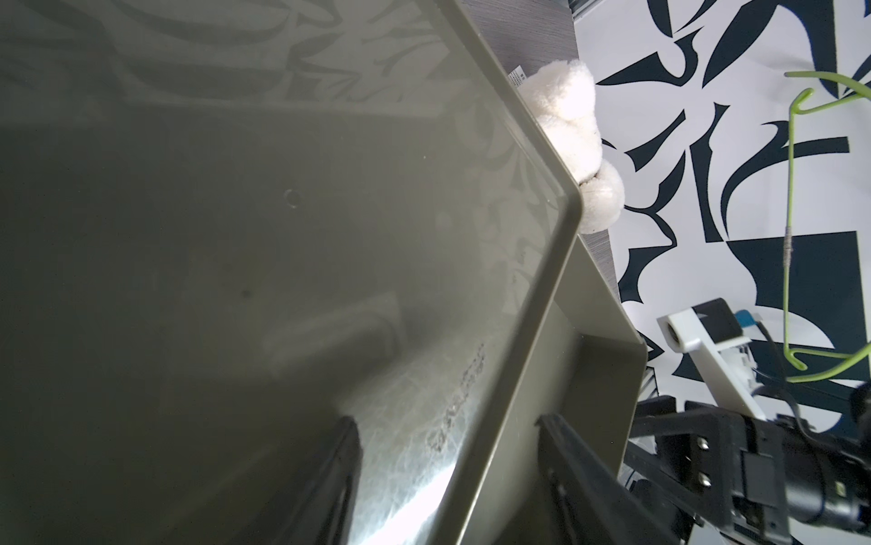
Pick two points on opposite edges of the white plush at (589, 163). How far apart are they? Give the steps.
True size ~ 20.8 cm
Edges: (547, 65), (615, 221)
Size in the image = sqrt((615 - 547)**2 + (221 - 65)**2) = 170 px
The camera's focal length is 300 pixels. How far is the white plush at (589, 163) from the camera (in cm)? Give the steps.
Depth = focal length * true size / size in the image = 300 * 20.8 / 170 = 36.7 cm
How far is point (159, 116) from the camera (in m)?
0.074
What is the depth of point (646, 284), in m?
0.653
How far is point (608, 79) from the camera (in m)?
0.619
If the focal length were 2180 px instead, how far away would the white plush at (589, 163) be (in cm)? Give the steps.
Depth = focal length * true size / size in the image = 2180 * 20.8 / 170 = 266.7 cm
